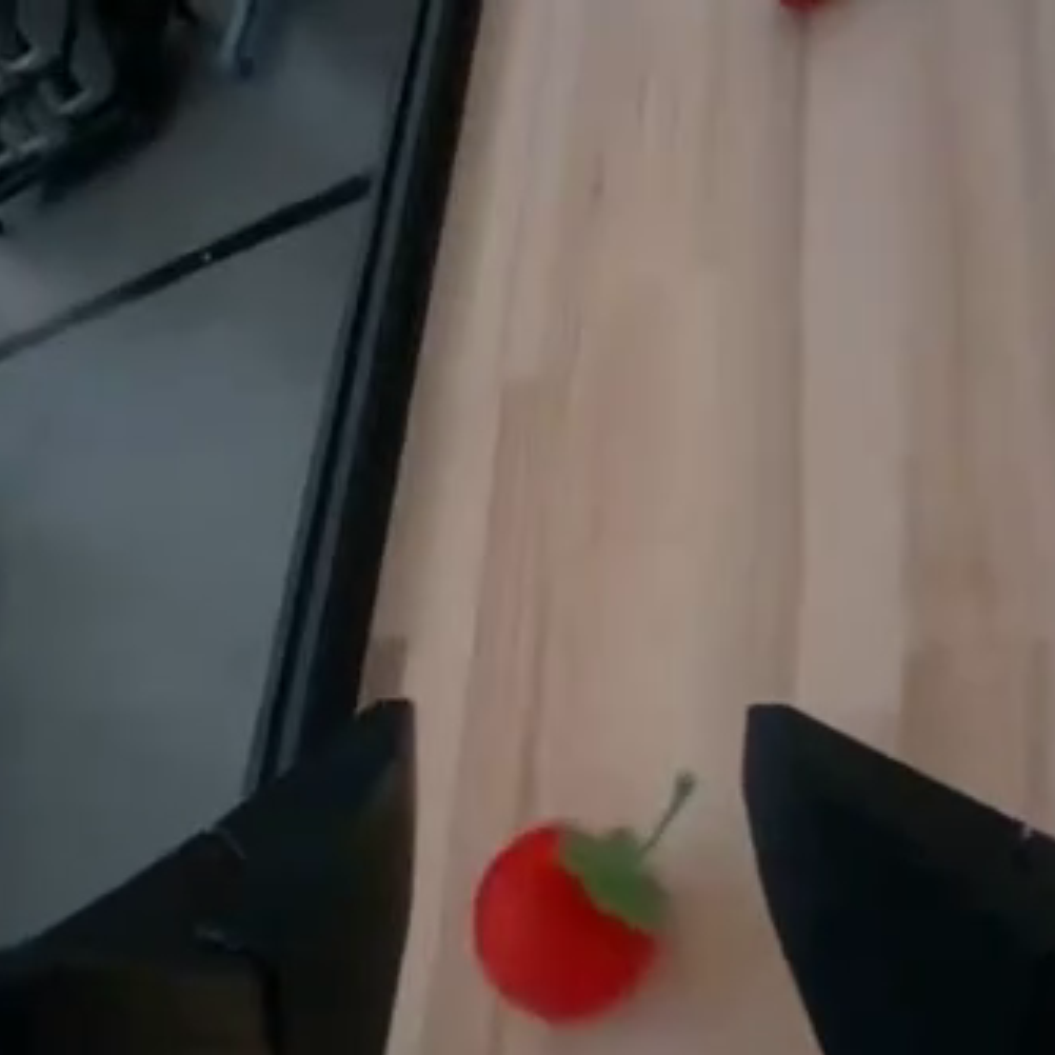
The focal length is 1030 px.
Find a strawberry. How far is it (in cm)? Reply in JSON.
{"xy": [570, 898], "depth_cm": 20.5}
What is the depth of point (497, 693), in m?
0.27
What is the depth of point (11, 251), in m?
3.22
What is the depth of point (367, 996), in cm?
8.2
